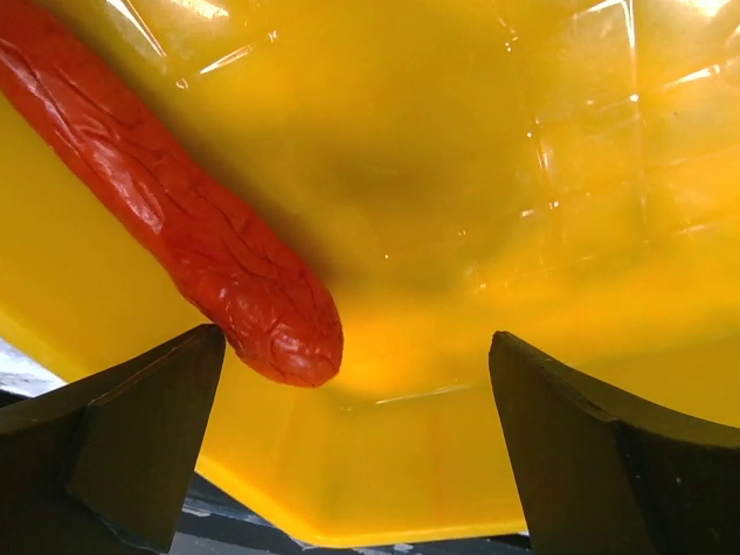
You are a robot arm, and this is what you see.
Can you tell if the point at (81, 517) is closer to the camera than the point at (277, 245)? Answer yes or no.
yes

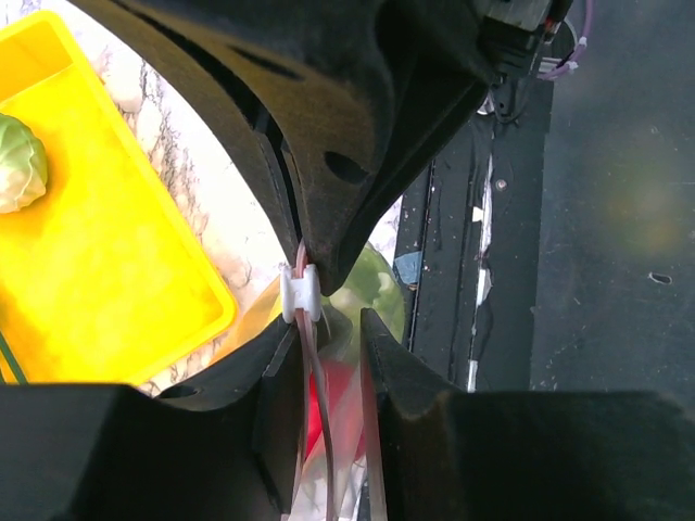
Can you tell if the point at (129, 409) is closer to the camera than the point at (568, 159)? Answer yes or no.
yes

